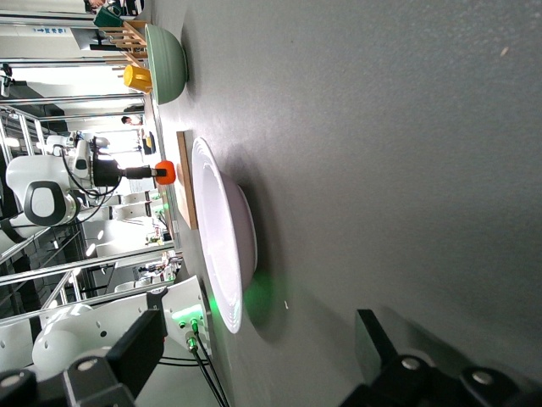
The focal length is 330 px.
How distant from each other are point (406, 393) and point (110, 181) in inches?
33.94

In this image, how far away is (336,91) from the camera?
162 mm

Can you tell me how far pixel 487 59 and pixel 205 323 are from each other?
88.7 cm

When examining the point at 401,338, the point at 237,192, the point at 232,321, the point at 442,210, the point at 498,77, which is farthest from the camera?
the point at 232,321

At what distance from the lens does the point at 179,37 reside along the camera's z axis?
1.930 ft

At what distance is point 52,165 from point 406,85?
0.893m

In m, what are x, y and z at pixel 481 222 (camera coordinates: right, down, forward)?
(0.065, 0.006, 0.102)

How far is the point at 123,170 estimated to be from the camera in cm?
83.1

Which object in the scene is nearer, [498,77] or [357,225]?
[498,77]

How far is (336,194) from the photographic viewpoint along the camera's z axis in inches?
7.02

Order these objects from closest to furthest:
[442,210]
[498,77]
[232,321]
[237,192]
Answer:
[498,77] < [442,210] < [237,192] < [232,321]

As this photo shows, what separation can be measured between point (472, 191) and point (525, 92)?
31 mm

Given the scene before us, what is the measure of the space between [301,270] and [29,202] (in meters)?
0.792

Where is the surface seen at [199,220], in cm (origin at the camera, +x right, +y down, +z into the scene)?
(-10.6, 2.3, 46.8)

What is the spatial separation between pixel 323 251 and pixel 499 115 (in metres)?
0.127

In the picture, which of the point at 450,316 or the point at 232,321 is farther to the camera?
the point at 232,321

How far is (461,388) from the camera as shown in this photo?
95 millimetres

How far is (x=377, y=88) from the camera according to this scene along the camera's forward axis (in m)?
0.136

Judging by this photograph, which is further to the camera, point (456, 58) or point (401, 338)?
point (401, 338)

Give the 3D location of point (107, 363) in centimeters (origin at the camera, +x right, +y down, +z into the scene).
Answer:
(-5.5, 5.3, 10.8)

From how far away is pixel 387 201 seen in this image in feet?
0.463

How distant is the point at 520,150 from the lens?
0.088 metres

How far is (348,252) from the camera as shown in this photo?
0.577 feet
